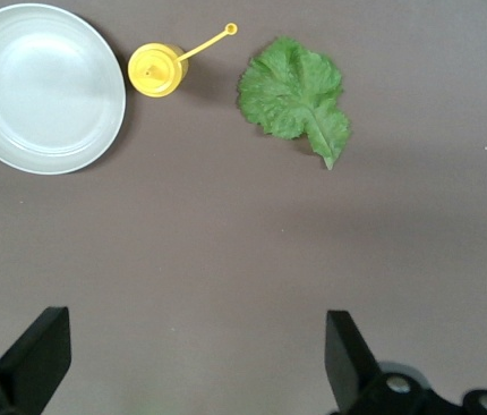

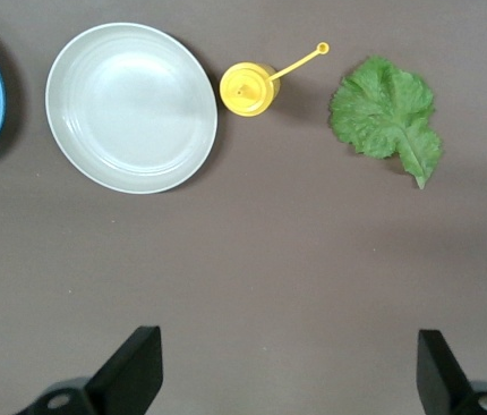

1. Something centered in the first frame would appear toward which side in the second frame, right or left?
right
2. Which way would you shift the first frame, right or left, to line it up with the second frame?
right
